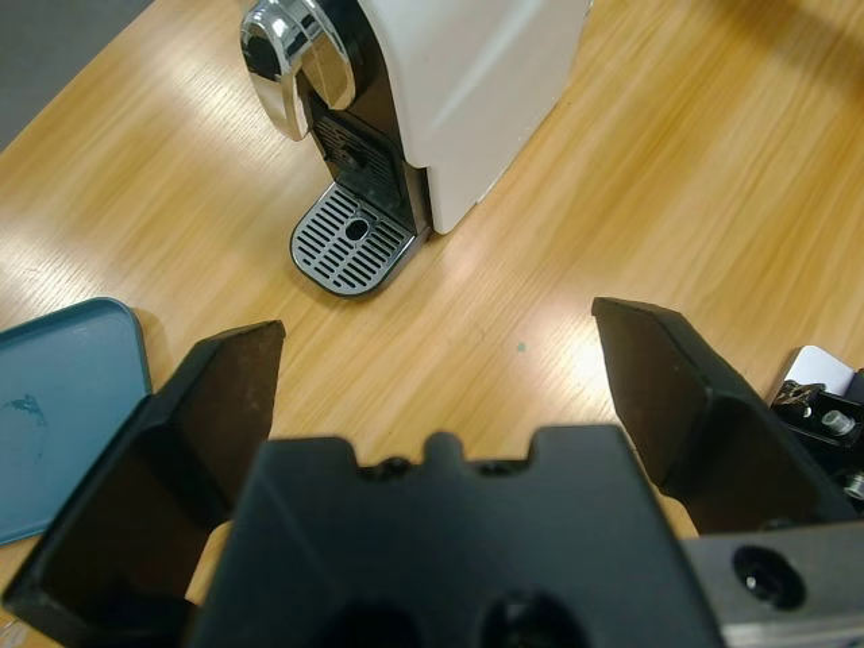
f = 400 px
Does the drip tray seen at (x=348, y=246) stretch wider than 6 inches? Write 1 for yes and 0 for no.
0

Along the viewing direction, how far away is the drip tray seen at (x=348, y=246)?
311 millimetres.

